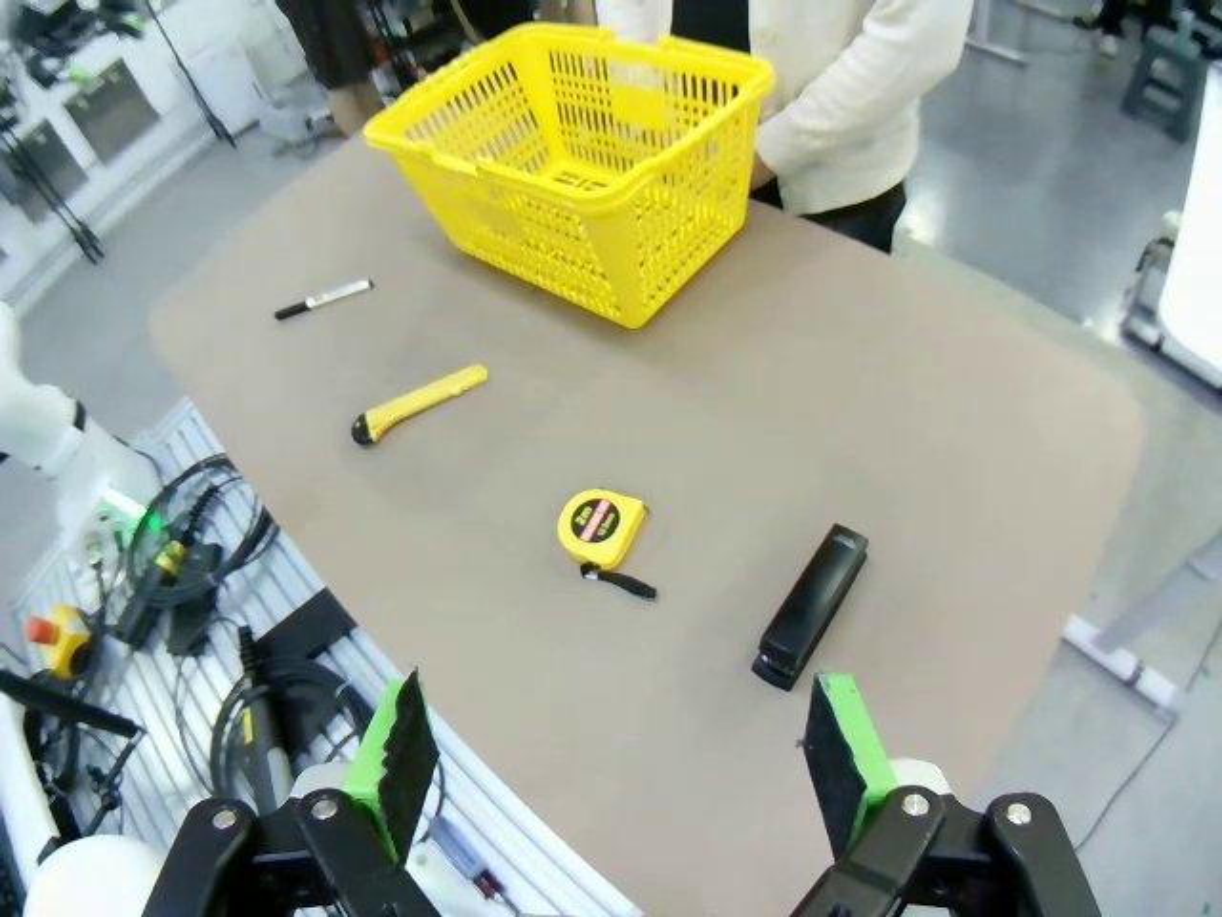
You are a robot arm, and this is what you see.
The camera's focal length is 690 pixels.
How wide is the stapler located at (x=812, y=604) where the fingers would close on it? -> 3 cm
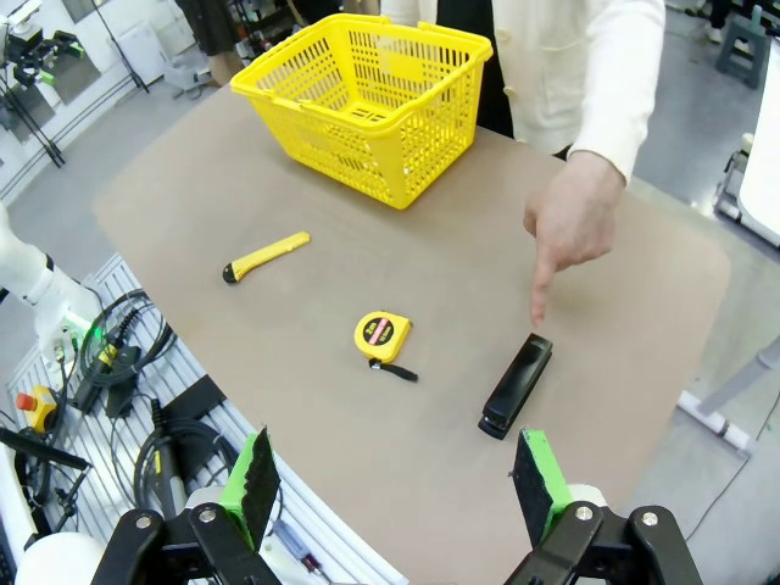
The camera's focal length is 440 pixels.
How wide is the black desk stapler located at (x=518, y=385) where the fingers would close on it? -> 3 cm
